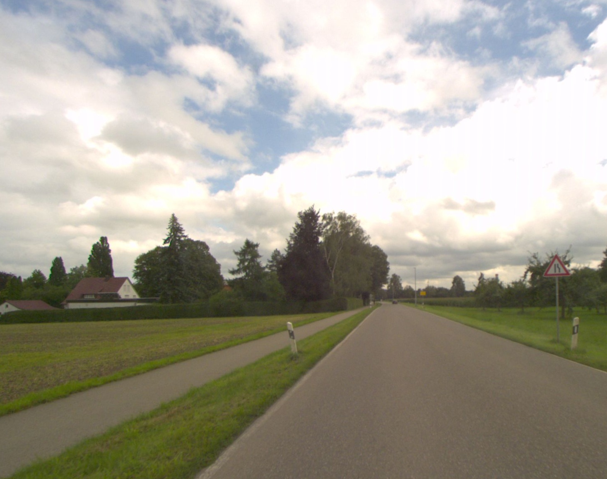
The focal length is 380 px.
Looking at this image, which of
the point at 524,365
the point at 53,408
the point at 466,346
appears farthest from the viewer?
the point at 466,346

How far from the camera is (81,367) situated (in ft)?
55.2

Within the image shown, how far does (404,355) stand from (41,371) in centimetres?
1445

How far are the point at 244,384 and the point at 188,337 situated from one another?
2164 centimetres

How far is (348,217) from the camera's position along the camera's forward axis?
8117 centimetres

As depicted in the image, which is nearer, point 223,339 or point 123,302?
point 223,339

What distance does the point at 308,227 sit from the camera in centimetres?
7492

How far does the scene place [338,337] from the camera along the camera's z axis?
15116mm

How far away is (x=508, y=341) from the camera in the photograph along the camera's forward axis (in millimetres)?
12667

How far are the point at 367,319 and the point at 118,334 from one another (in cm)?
2311

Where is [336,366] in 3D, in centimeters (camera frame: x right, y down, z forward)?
(85, 314, 911)

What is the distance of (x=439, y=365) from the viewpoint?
8.37 meters

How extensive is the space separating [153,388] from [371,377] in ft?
19.2

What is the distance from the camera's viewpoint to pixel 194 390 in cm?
935

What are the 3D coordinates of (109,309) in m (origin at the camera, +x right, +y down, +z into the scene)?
(-38.07, 14.79, 85.46)

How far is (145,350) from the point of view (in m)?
21.9

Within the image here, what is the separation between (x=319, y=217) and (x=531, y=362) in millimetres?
68048

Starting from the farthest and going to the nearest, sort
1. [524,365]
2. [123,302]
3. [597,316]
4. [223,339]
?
[123,302] → [597,316] → [223,339] → [524,365]

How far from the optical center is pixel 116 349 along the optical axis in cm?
2418

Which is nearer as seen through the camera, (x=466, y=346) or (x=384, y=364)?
(x=384, y=364)

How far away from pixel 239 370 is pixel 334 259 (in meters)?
64.4

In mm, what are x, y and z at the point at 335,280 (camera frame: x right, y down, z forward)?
(6716, 7941, 73941)

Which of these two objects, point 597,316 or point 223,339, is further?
point 597,316
